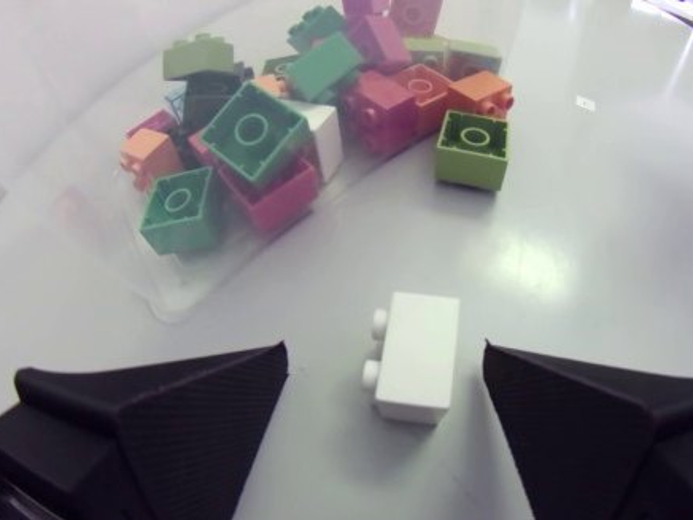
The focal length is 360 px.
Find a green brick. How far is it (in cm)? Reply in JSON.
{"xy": [471, 147], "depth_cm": 15.2}
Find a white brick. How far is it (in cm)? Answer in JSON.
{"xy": [418, 357], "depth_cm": 8.6}
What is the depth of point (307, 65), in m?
0.104
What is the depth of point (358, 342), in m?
0.126
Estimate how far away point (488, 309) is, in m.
0.131
